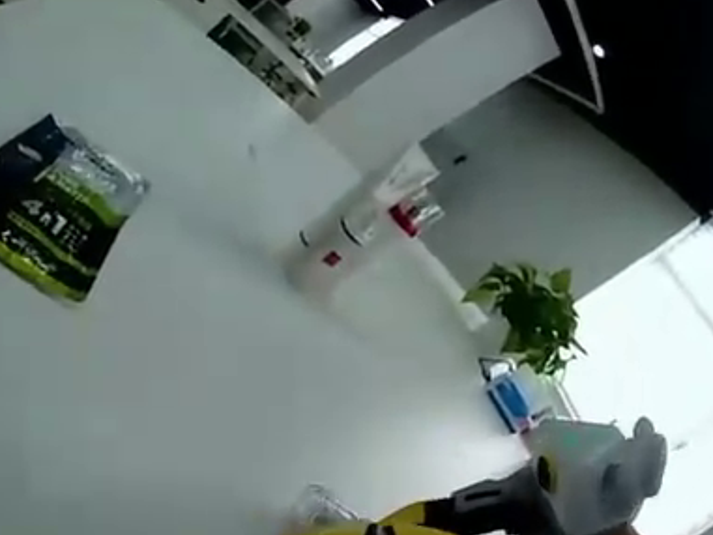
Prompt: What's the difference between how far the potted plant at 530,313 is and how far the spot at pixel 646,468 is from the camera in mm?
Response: Approximately 910 mm

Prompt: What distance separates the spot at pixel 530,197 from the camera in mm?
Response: Approximately 2824 mm

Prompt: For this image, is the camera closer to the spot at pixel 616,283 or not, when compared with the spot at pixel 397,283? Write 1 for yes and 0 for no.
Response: 0

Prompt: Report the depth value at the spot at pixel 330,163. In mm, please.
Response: Approximately 1001 mm

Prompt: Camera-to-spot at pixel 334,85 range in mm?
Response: Approximately 2747 mm

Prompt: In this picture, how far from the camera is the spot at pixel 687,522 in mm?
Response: Approximately 1259 mm

